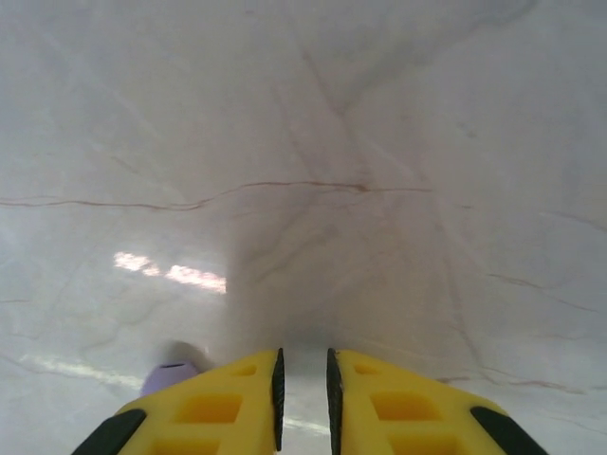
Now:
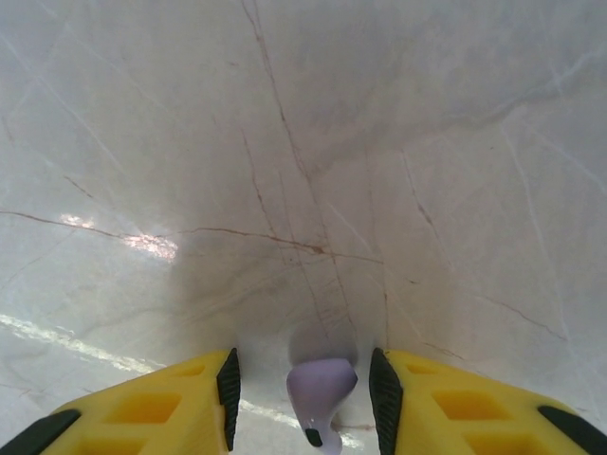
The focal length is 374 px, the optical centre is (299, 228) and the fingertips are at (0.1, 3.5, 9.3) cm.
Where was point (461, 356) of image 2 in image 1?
[535, 283]
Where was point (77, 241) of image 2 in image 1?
[130, 219]
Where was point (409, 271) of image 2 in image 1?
[460, 195]
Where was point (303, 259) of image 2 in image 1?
[348, 200]
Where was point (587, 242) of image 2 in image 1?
out of view
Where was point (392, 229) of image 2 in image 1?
[434, 152]
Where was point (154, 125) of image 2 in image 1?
[185, 90]
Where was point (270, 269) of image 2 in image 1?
[317, 217]
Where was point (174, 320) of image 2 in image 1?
[230, 288]
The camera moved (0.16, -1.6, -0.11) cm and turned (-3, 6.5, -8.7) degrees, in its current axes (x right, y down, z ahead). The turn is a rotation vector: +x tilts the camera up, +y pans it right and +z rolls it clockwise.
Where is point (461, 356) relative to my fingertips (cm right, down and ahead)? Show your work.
Same point in image 1: (535, 283)
Lens distortion: small
Without the rotation = (535, 283) rotated by (3, -6.5, 8.7) degrees = (469, 290)
Parallax in y = 290 - 356 = -66 px
Pixels from centre = 290 - 228 = 62 px
Depth = (focal length * move down - pixels from centre * move ahead) / parallax = (374 * (-1.6) - 62 * (-0.11)) / (-66) = (-598.4 - (-6.82)) / (-66) = -591.58 / (-66) = 9.0 cm
Right of the camera = (x - centre x) * depth / focal length = (461 - 299) * 9.0 / 374 = 3.9 cm
Down from the camera = (y - centre y) * depth / focal length = (356 - 228) * 9.0 / 374 = 3.1 cm
Offset = (right, down, depth) - fingertips = (3.9, 3.1, 9.0) - (0.1, 3.5, 9.3) = (3.8, -0.4, -0.3) cm
Is that point where the fingertips would close? maybe
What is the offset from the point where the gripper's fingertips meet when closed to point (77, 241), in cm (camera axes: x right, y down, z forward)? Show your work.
Same point in image 1: (130, 219)
Lens distortion: small
Without the rotation = (130, 219) rotated by (3, -6.5, 8.7) degrees = (80, 168)
Parallax in y = 168 - 241 = -73 px
Pixels from centre = 168 - 228 = -60 px
Depth = (focal length * move down - pixels from centre * move ahead) / parallax = (374 * (-1.6) - (-60) * (-0.11)) / (-73) = (-598.4 - 6.6) / (-73) = -605 / (-73) = 8.3 cm
Right of the camera = (x - centre x) * depth / focal length = (77 - 299) * 8.3 / 374 = -4.9 cm
Down from the camera = (y - centre y) * depth / focal length = (241 - 228) * 8.3 / 374 = 0.3 cm
Offset = (right, down, depth) - fingertips = (-4.9, 0.3, 8.3) - (0.1, 3.5, 9.3) = (-5.0, -3.2, -1.0) cm
Is that point where the fingertips would close? no
